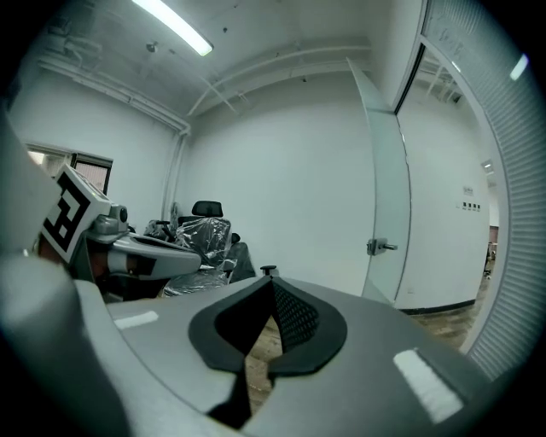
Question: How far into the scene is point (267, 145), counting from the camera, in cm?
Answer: 160.1 centimeters.

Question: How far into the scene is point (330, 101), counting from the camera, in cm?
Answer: 130.3 centimeters.

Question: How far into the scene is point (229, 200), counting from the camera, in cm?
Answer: 175.7 centimeters.

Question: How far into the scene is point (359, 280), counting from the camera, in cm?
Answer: 109.9 centimeters.

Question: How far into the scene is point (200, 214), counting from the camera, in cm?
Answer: 114.5 centimeters.

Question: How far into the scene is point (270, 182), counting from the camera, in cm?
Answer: 154.2 centimeters.

